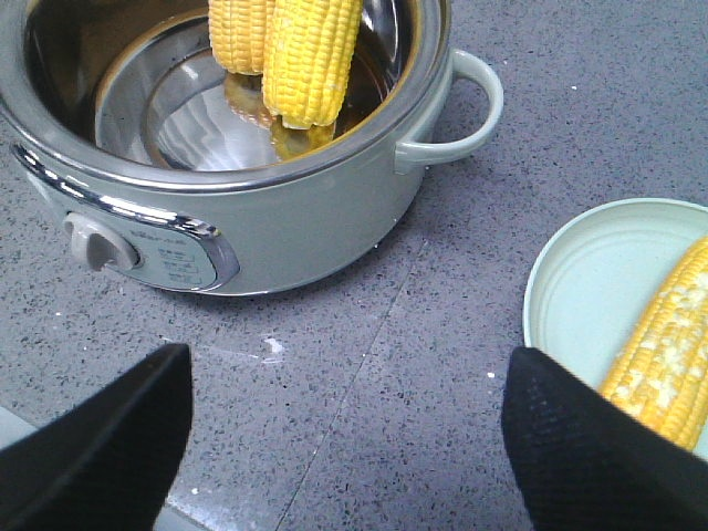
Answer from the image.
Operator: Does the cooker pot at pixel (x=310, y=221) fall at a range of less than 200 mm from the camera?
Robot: no
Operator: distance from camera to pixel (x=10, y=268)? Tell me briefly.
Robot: Maybe 358 mm.
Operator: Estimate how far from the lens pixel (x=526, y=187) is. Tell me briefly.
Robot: Somewhere near 406 mm.
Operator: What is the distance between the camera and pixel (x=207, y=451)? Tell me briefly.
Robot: Pixel (x=207, y=451) sits about 312 mm away.
